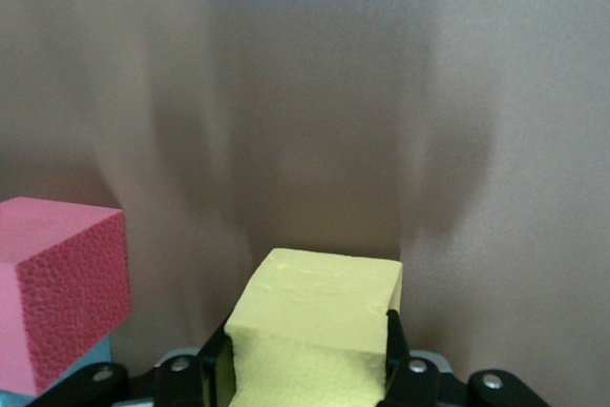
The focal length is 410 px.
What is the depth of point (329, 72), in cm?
16.6
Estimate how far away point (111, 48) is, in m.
0.179
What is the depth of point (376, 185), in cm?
17.6
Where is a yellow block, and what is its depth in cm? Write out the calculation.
Pixel: (307, 326)
Edges: (232, 340), (384, 357)
Span in the image = √((384 − 232)² + (357 − 340)²) = 153 px
Physical span ≈ 4.9 cm
Depth = focal length × physical span ÷ span in the image = 410 × 4.9 ÷ 153 = 13.1 cm
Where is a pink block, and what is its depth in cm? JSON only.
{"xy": [64, 275], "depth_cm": 16.8}
